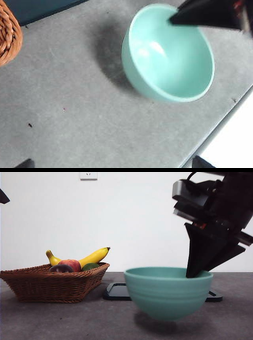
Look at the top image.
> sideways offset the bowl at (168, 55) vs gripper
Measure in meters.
0.07 m to the right
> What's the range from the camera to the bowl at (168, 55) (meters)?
0.39 m
